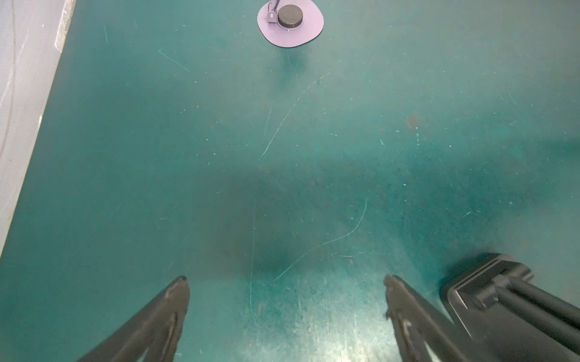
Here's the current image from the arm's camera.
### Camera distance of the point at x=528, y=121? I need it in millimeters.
Seen from the camera, the point at x=528, y=121 lies at a depth of 219 mm.

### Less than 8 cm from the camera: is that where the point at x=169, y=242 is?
no

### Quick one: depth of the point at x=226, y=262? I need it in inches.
The camera sees the point at x=226, y=262 at a depth of 7.2 in.

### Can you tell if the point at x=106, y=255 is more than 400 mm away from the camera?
no

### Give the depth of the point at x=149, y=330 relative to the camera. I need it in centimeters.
The z-distance from the camera to the point at x=149, y=330 is 6.9 cm.

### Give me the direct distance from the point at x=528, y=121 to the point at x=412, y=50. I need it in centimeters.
The point at x=528, y=121 and the point at x=412, y=50 sit about 14.2 cm from each other.

